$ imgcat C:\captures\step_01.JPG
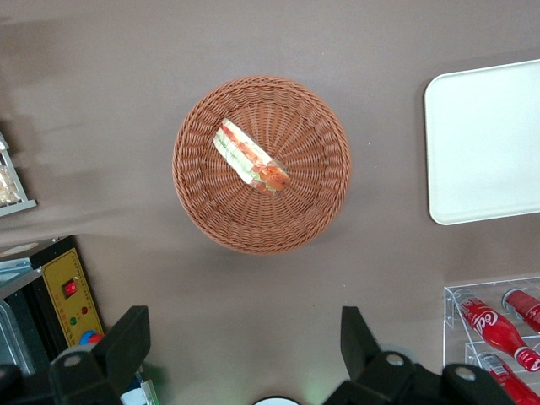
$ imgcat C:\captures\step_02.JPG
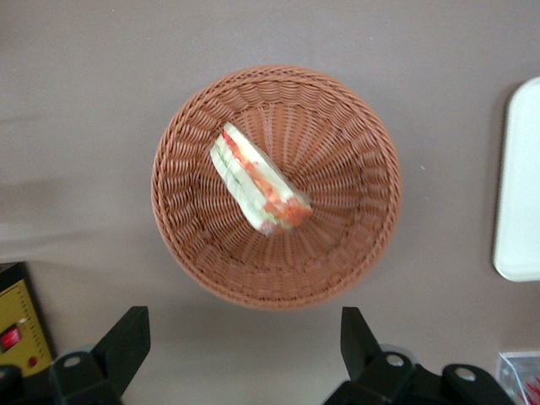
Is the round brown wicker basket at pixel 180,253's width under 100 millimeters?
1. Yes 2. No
2
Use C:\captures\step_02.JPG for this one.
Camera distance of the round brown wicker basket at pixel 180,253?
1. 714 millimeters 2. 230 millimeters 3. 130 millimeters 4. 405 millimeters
4
